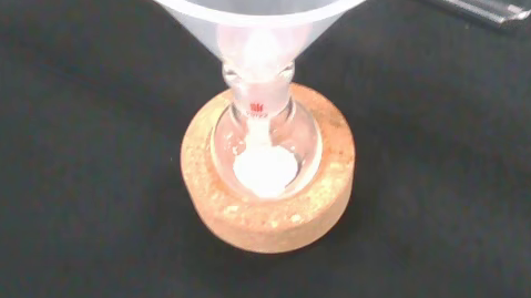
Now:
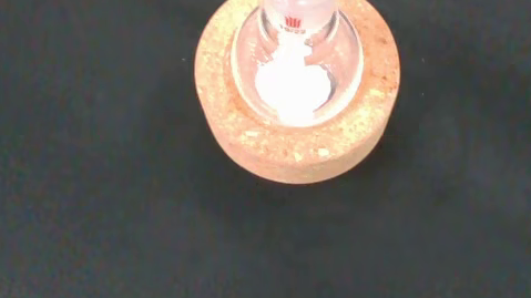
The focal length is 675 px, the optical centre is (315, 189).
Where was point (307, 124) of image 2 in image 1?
[280, 197]
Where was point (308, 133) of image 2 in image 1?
[281, 204]
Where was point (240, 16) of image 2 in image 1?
[215, 115]
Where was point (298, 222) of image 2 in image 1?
[281, 286]
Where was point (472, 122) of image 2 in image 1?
[424, 188]
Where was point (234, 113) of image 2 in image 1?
[216, 193]
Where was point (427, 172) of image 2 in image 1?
[389, 232]
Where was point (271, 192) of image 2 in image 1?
[254, 262]
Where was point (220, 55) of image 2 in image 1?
[201, 148]
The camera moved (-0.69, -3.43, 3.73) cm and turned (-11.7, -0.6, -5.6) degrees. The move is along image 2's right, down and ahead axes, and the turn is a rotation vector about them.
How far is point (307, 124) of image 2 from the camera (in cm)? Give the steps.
In image 1: (280, 197)
Lens distortion: small
With the camera's turn undone = (280, 197) rotated by (11.7, 0.6, 5.6) degrees = (293, 55)
Disparity in y = 55 - 124 = -69 px
Pixels from centre = 55 - 189 = -134 px
Depth = (focal length * move down - pixels from centre * move ahead) / disparity = (675 * (-3.43) - (-134) * 3.73) / (-69) = (-2315.25 - (-499.82)) / (-69) = -1815.43 / (-69) = 26.3 cm
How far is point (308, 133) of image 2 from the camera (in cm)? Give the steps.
In image 1: (281, 204)
Lens distortion: small
With the camera's turn undone = (281, 204) rotated by (11.7, 0.6, 5.6) degrees = (293, 62)
Disparity in y = 62 - 133 = -71 px
Pixels from centre = 62 - 189 = -127 px
Depth = (focal length * move down - pixels from centre * move ahead) / disparity = (675 * (-3.43) - (-127) * 3.73) / (-71) = (-2315.25 - (-473.71)) / (-71) = -1841.54 / (-71) = 25.9 cm
